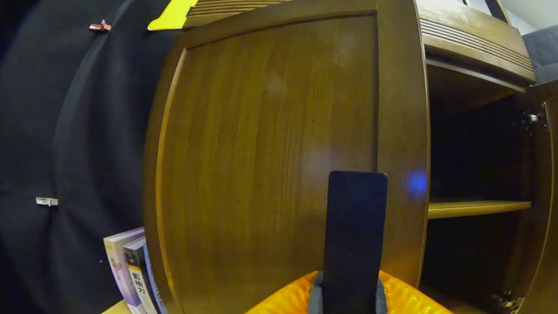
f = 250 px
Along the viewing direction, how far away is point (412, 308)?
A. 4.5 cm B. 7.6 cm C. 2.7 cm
B. 7.6 cm
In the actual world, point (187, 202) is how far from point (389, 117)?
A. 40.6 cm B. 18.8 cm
B. 18.8 cm
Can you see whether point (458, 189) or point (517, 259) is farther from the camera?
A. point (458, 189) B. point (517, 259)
A. point (458, 189)
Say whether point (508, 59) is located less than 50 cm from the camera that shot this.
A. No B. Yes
B. Yes
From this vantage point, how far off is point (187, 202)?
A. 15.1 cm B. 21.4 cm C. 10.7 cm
B. 21.4 cm
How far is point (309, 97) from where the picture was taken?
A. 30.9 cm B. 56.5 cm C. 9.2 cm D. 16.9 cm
D. 16.9 cm
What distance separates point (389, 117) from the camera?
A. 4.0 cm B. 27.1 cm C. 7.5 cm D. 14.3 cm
D. 14.3 cm
